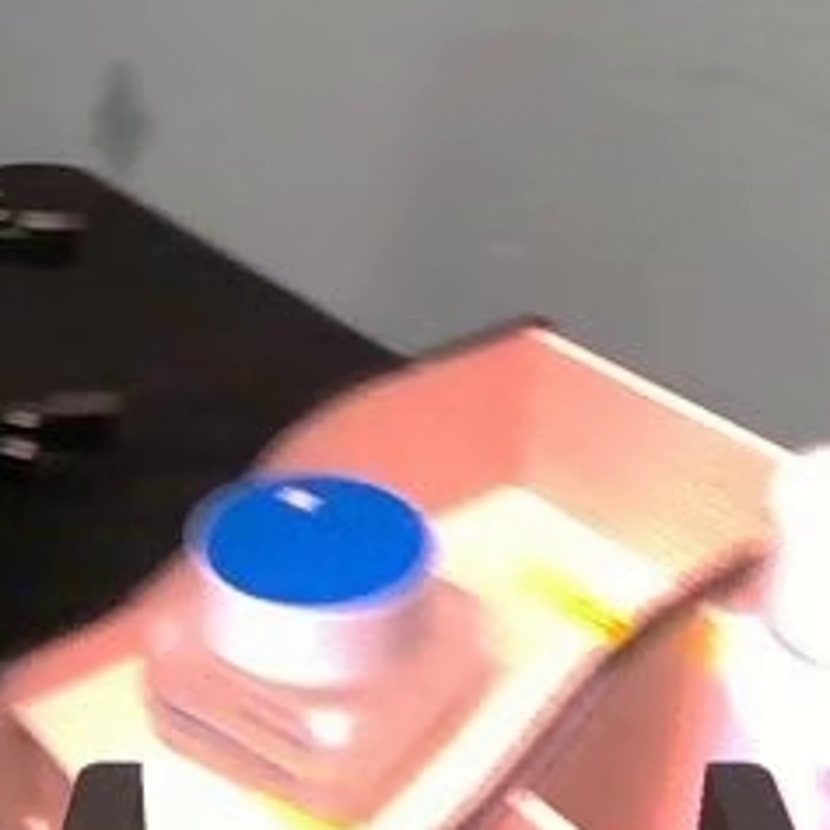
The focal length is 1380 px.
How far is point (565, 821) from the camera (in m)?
0.279
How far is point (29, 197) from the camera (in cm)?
84.8
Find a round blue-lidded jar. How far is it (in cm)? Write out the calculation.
Pixel: (316, 565)
Edges: (201, 581), (429, 581)
Span in pixels = 429 - 201 = 228 px
True span ~ 4.8 cm
Distance = focal length * true span / span in pixels = 1380 * 4.8 / 228 = 29.1 cm
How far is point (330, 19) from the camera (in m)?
0.668
